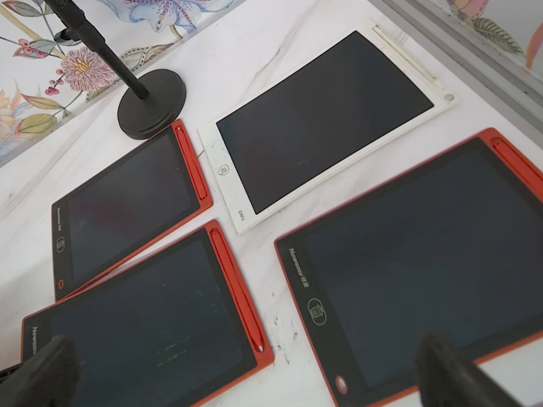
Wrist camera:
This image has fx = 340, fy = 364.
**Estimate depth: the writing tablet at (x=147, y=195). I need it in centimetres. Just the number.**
43.3

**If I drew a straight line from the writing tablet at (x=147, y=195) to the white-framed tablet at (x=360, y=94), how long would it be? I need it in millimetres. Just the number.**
281

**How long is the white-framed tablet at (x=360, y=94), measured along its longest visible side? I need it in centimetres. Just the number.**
25.4

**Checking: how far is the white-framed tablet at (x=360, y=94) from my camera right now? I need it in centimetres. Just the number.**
38.0

